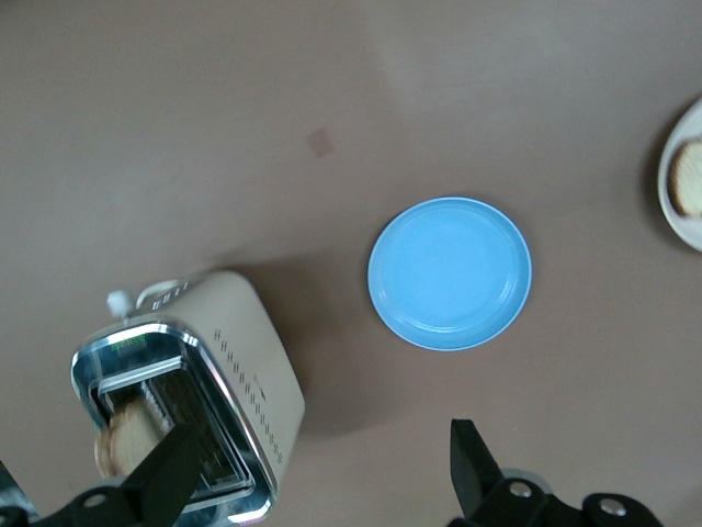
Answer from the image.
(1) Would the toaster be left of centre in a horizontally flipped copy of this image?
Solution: no
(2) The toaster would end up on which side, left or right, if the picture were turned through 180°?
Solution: right
